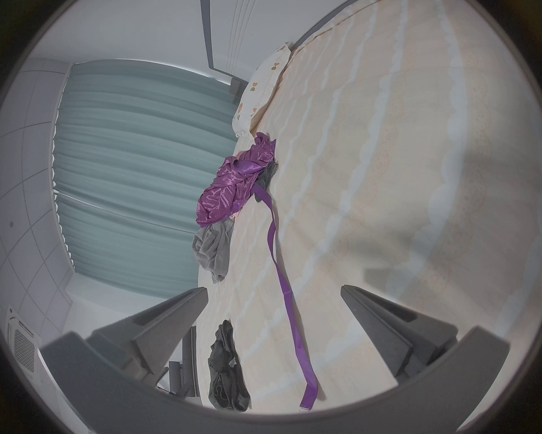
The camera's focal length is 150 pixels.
Input: What's the depth to pixel (371,178) in cm?
Output: The range from the camera to pixel (371,178) is 10.6 cm.
Input: Determine whether pixel (338,282) is located at a distance greater than 8 cm from the camera. (Y/N)
Output: Y
Input: Farther one, pixel (224,217) or pixel (244,190)?
Output: Seen from the camera, of pixel (224,217) and pixel (244,190) the further one is pixel (224,217).
Input: Check whether the distance from the camera to pixel (260,194) exceeds 20 cm. (Y/N)
Output: Y
Input: From the camera, how far is pixel (203,106) in cm?
Output: Pixel (203,106) sits 113.8 cm from the camera.
Input: I need to know: is pixel (175,152) over 300 cm from the camera? (Y/N)
Output: N
Input: how far apart pixel (371,178) and pixel (244,190)
(in cm)
Output: The 3D distance between pixel (371,178) and pixel (244,190) comes to 33.7 cm.
